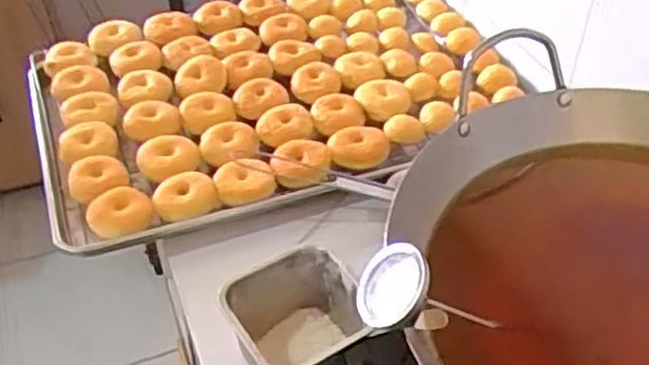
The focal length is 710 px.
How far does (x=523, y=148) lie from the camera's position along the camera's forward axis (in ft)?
1.980

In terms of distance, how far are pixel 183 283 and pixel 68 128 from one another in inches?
10.74

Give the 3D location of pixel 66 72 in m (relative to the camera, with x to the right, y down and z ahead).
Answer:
(-0.342, -0.146, 0.947)

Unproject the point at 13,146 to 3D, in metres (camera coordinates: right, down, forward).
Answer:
(-0.688, -0.081, 1.583)

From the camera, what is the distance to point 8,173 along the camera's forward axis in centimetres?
160.7

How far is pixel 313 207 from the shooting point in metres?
0.812

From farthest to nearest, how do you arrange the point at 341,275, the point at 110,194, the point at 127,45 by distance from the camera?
the point at 127,45
the point at 110,194
the point at 341,275

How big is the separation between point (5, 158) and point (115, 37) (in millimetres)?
722

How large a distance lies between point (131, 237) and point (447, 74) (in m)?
0.453

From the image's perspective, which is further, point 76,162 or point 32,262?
point 32,262

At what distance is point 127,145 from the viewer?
0.863 meters

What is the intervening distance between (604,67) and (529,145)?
235 millimetres

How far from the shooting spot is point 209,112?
890mm

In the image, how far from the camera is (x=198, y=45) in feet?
3.274

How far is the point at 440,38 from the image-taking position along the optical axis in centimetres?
100.9

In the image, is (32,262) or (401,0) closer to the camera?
(401,0)

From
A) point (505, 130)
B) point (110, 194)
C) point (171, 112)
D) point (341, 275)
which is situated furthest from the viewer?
point (171, 112)

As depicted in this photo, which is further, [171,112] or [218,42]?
[218,42]

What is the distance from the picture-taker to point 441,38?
1.009 m

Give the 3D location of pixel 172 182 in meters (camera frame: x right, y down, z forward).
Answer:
(-0.171, -0.001, 0.800)

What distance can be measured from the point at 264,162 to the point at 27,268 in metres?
1.015

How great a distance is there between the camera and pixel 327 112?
88.1 cm

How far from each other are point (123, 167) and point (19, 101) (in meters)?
0.859
